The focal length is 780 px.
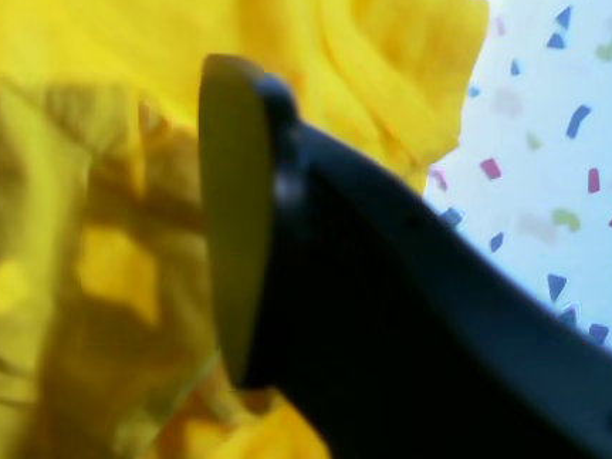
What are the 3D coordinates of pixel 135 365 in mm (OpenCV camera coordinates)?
(-50, 40, 228)

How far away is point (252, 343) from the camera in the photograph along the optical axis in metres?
0.10

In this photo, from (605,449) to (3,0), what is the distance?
203 millimetres

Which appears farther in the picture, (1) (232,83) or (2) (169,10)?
(2) (169,10)

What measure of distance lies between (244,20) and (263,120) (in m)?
0.17

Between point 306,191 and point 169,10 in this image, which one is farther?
point 169,10

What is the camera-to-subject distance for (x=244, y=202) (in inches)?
3.99

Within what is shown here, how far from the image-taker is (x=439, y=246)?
0.08 metres

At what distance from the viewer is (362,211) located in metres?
0.09

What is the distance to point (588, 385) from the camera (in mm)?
68

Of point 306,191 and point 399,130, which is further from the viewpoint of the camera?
point 399,130

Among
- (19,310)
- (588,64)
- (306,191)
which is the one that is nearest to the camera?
(306,191)

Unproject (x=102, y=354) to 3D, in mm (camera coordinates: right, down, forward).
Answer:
(-59, 37, 226)

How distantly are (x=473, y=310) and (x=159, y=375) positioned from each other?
0.17m

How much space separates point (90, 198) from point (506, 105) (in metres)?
0.16

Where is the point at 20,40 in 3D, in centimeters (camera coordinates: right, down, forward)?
(-8.3, -5.6, 21.6)

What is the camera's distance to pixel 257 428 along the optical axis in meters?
0.26

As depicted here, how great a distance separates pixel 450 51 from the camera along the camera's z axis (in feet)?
0.93

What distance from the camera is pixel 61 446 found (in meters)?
0.22

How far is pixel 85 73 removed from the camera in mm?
227

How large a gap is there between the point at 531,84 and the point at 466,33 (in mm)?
47

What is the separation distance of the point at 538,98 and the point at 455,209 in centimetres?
5.5

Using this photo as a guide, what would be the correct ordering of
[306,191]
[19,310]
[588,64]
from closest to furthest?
1. [306,191]
2. [19,310]
3. [588,64]
